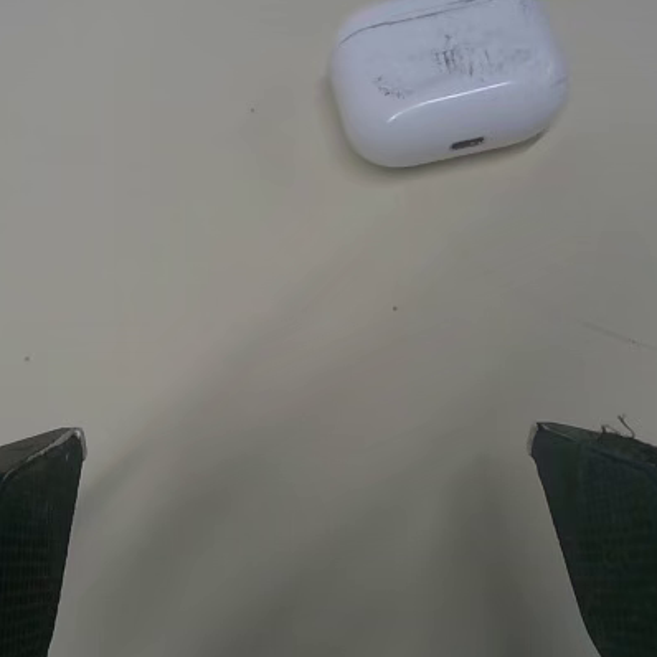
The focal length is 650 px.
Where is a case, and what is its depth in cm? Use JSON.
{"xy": [449, 80], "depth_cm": 13.5}
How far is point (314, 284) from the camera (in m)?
0.144
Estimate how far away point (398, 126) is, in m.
0.138
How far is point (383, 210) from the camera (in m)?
0.148
